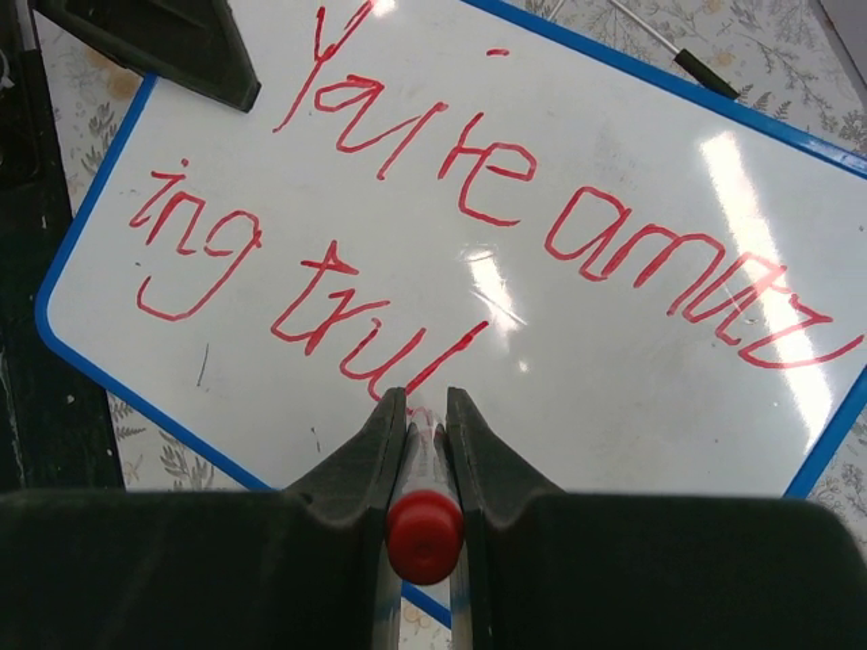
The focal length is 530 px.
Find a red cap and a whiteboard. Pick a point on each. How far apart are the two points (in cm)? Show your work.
Red cap: pixel (426, 522), depth ≈ 7.1 cm
Whiteboard: pixel (470, 199), depth ≈ 19.3 cm
Difference across the image ≈ 7.5 cm
Depth difference = 19.3 − 7.1 = 12.2 cm
Distance = √(difference across the image² + depth difference²) = √(7.5² + 12.2²) = 14.3 cm
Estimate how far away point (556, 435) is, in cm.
18.7
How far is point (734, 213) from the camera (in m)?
0.178
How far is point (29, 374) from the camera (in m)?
0.403
